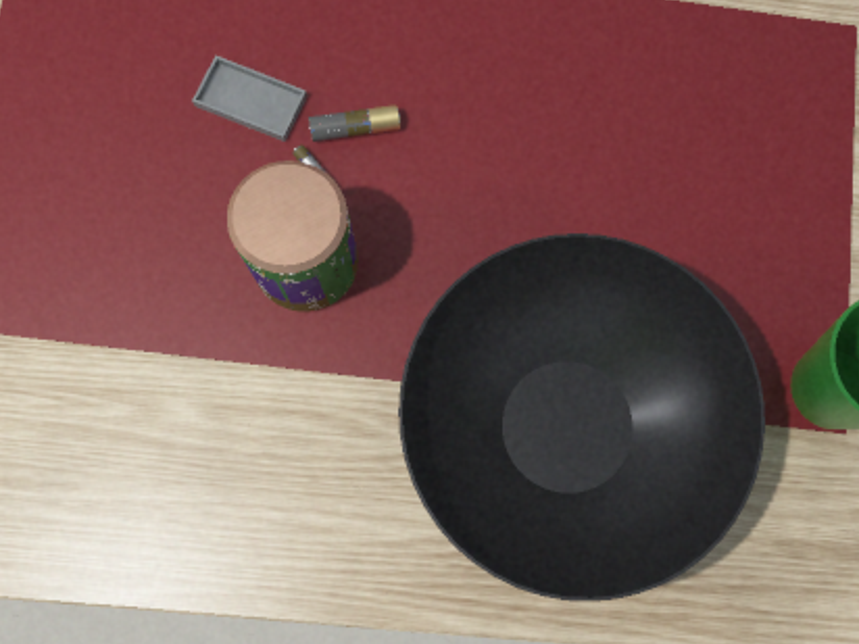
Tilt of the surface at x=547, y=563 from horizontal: 51°
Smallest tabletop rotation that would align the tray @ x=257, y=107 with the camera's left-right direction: 22°
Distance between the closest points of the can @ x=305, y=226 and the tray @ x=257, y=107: 2.3 inches
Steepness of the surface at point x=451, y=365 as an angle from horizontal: 47°
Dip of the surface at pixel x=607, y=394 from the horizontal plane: 1°
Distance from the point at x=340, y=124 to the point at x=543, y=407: 10.0 inches
